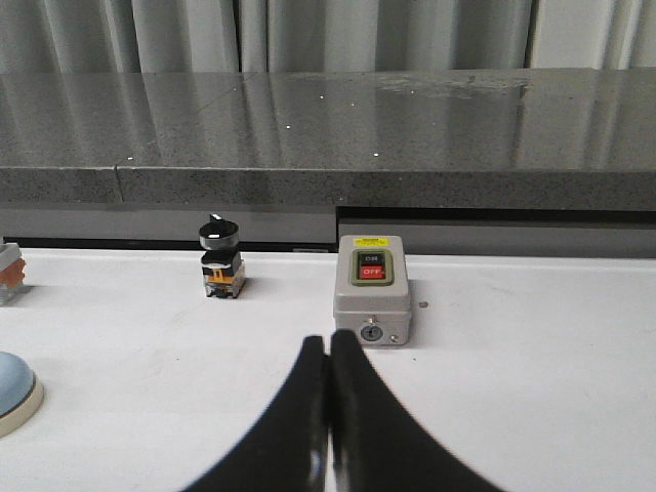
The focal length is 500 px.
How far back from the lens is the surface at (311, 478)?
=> 63mm
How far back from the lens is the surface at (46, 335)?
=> 423mm
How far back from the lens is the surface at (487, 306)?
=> 442mm
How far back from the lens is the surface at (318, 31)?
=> 1094mm
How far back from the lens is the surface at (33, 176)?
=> 520mm
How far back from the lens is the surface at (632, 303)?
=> 440mm
